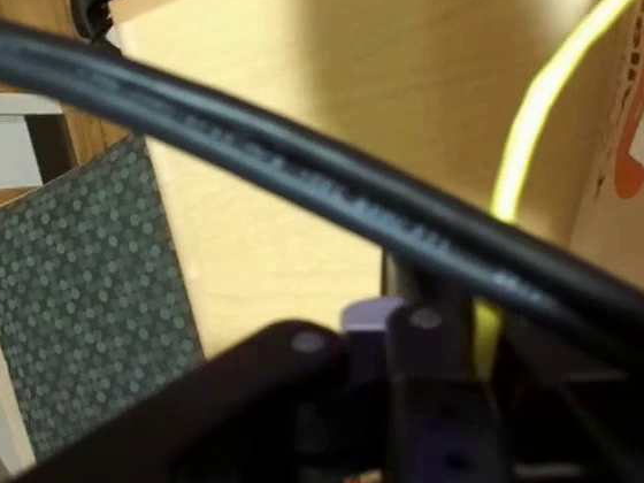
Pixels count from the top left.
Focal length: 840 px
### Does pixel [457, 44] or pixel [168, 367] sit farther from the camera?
pixel [168, 367]

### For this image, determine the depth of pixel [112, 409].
approx. 42.4 in

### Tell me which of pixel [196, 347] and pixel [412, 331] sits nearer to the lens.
pixel [412, 331]

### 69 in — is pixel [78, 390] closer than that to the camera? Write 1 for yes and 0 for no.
1

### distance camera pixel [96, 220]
approx. 41.1 in

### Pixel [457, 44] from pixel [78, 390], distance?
approx. 28.8 in

